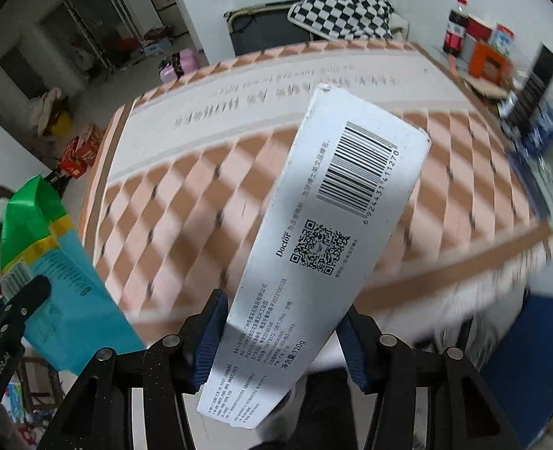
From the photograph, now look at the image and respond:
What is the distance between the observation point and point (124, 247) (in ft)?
1.151

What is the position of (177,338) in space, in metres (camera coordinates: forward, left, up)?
(0.073, 0.036, -0.040)

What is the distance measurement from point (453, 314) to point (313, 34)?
117.8 centimetres

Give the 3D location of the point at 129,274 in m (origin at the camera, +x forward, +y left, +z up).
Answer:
(0.329, 0.239, -0.079)

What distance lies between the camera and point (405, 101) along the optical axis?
0.371 meters

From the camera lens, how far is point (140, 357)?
6.6 centimetres

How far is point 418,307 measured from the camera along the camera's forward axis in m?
0.239

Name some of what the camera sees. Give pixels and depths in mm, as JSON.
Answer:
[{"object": "long white toothpaste box", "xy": [319, 249], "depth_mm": 85}]

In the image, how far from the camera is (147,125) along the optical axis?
469mm

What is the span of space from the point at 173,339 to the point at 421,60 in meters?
0.728

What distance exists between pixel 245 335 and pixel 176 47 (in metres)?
3.568

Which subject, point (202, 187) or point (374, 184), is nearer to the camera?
point (374, 184)

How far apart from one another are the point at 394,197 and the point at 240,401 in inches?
5.43

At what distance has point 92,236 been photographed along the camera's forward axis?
37.6cm

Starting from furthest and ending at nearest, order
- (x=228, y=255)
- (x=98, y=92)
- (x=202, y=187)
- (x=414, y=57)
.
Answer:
1. (x=98, y=92)
2. (x=414, y=57)
3. (x=202, y=187)
4. (x=228, y=255)

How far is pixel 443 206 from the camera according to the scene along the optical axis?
28.2 cm

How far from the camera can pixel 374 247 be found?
0.083 m

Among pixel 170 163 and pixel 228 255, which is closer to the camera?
pixel 228 255
